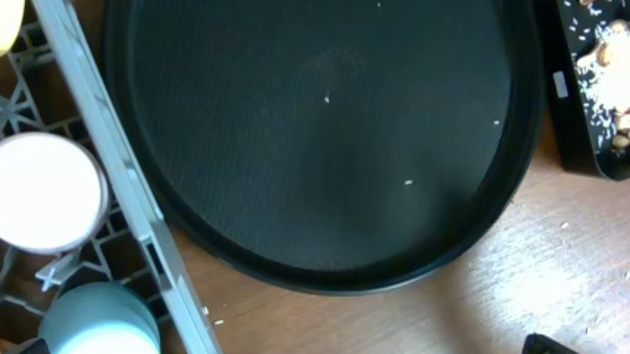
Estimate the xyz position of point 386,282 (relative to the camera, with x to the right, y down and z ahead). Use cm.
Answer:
(5.7, 8.5, 38.4)

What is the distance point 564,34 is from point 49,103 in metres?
0.41

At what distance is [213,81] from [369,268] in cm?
19.3

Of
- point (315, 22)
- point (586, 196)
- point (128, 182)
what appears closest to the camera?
point (128, 182)

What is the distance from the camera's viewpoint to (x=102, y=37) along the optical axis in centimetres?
33.2

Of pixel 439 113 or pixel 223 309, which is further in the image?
pixel 439 113

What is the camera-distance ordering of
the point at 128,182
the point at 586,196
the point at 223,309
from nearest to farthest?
the point at 128,182, the point at 223,309, the point at 586,196

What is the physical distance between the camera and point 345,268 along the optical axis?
387 mm

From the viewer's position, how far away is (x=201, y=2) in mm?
358

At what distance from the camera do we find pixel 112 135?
0.25m

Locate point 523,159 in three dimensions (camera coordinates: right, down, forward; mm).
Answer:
(180, -15, 423)

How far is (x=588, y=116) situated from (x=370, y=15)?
0.775 ft

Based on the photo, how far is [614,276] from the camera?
0.48 metres

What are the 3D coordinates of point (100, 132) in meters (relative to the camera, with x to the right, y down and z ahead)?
(-0.111, -0.023, 0.242)

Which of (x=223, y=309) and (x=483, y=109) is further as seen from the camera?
(x=483, y=109)

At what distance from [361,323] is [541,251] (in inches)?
7.37

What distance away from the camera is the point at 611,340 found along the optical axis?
47.3 centimetres

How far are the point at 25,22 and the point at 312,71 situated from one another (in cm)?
20.5

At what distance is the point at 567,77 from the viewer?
42.1 centimetres

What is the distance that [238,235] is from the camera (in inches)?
14.22

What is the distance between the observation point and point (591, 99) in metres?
0.47

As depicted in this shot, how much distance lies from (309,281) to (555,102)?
275 mm

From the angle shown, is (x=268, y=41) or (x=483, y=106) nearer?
(x=268, y=41)
